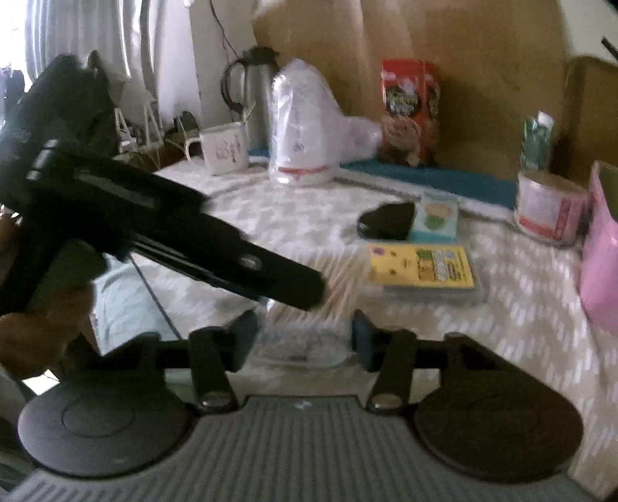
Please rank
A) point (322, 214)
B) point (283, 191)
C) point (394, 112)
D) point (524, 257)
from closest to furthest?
point (524, 257)
point (322, 214)
point (283, 191)
point (394, 112)

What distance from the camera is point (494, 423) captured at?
0.138ft

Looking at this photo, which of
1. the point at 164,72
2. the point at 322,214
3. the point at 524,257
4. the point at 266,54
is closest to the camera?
the point at 524,257

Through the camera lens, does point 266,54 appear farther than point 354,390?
Yes

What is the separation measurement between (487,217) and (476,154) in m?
0.25

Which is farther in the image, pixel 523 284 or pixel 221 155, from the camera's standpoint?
pixel 221 155

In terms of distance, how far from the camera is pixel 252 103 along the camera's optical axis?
57.4 centimetres

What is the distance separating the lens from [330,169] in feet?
1.19

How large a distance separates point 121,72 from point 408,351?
39.06 inches

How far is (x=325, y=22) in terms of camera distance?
0.49 meters

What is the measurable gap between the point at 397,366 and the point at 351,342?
4.9 cm

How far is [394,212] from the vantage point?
0.25m

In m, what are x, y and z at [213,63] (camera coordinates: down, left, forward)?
(-0.549, 0.277, 0.681)

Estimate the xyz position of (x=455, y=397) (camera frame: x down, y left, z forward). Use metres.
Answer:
(0.034, -0.034, 0.052)

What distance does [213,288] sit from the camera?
0.658 feet

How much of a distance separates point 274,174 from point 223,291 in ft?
0.75

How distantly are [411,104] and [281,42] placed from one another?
0.42 m

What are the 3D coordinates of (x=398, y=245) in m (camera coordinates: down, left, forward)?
(-0.004, -0.068, 0.206)

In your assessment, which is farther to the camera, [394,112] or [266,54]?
[266,54]

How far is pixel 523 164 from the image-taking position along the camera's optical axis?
33.6cm

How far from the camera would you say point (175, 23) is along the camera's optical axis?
24.41 inches

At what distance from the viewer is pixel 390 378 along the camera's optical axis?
0.213 ft

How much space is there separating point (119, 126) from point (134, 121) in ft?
0.25
